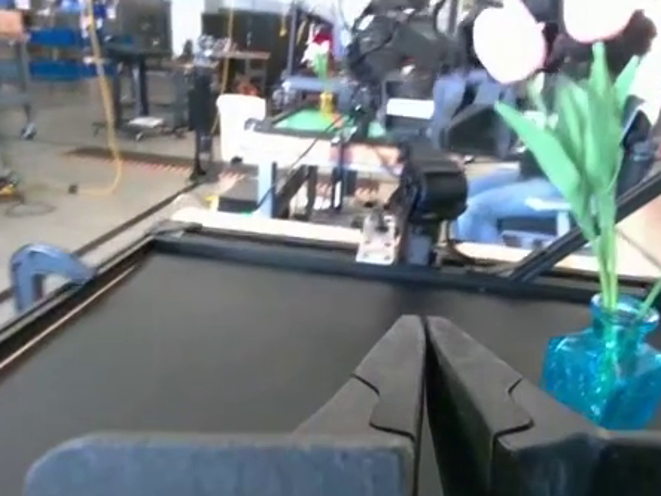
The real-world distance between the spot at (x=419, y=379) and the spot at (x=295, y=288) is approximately 0.540 meters.
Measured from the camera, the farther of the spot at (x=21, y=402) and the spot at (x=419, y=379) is the spot at (x=21, y=402).
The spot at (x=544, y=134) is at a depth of 0.286 meters.
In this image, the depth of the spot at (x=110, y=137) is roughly 5.162 meters.
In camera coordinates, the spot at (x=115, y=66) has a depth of 5.046 meters.
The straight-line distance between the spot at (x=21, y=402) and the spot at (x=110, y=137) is 5.302 meters.
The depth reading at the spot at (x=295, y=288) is 0.608 meters.
